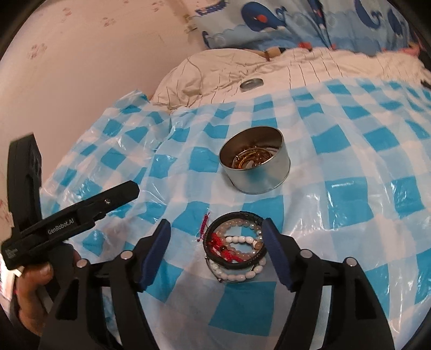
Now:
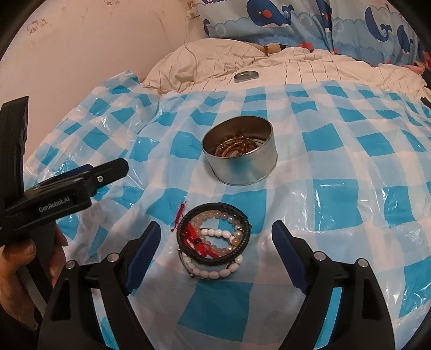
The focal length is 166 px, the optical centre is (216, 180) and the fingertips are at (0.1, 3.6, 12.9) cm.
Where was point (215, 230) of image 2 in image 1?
[238, 237]
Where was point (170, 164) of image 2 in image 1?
[190, 178]
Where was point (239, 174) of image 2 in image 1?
[256, 183]
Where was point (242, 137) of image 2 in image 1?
[256, 147]
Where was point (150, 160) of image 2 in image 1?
[170, 176]
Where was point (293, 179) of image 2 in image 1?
[306, 182]
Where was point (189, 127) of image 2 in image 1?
[204, 141]
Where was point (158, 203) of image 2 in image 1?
[182, 216]
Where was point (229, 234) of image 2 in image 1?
[252, 239]
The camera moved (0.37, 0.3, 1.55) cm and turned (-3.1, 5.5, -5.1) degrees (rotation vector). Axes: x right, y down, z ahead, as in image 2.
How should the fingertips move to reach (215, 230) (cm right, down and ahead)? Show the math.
Same point in image 1: (238, 237)
Lens distortion: small
Corrected for the turn = (238, 237) rotated by (3.1, -5.5, 5.1) degrees = (217, 228)
Shift in x = 217 - 215 = 2 px, too small to triangulate
Estimated depth ~ 17.2 cm
Right of the camera = (x - centre x) * depth / focal length = (215 - 216) * 17.2 / 166 = -0.1 cm
Down from the camera = (y - centre y) * depth / focal length = (230 - 180) * 17.2 / 166 = 5.2 cm
Offset = (right, down, depth) - fingertips = (-0.1, 5.2, 17.2) - (0.1, 3.6, 12.9) = (-0.2, 1.6, 4.3) cm
Between the fingers? no
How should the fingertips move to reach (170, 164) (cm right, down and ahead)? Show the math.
Same point in image 1: (190, 178)
Lens distortion: small
Corrected for the turn = (190, 178) rotated by (3.1, -5.5, 5.1) degrees = (174, 166)
Shift in x = 174 - 170 = 4 px, too small to triangulate
Estimated depth ~ 25.4 cm
Right of the camera ~ -7.2 cm
Down from the camera ~ -2.6 cm
Offset = (right, down, depth) - fingertips = (-7.2, -2.6, 25.4) - (0.1, 3.6, 12.9) = (-7.3, -6.2, 12.5) cm
Between the fingers? no
